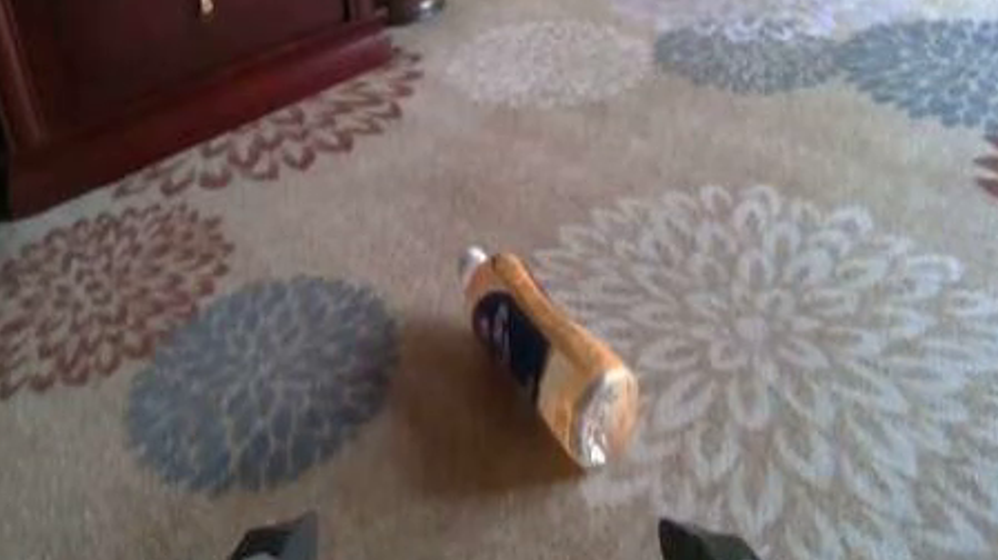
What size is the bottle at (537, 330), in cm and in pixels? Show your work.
Actual span ~ 20.4 cm
Opposite edges: (474, 247), (625, 447)
Span in the image = sqrt((625 - 474)**2 + (447 - 247)**2) = 251 px
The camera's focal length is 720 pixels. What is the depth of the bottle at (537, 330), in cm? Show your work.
Depth = focal length * actual span / span in the image = 720 * 20.4 / 251 = 58.5 cm
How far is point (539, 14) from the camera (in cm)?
131.6
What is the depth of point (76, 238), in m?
0.852
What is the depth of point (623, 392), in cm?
51.5
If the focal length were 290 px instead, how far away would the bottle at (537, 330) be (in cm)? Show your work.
Depth = focal length * actual span / span in the image = 290 * 20.4 / 251 = 23.6 cm
